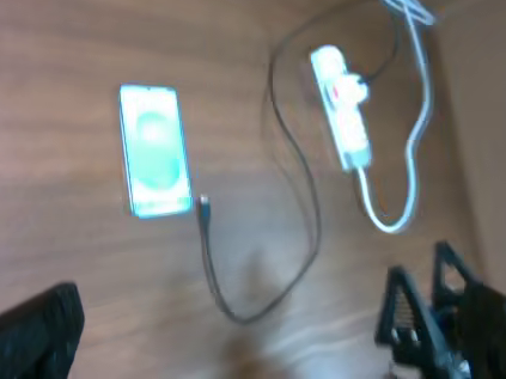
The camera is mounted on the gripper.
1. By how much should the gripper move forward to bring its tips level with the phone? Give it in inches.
12.5 inches
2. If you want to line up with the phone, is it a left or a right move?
Left
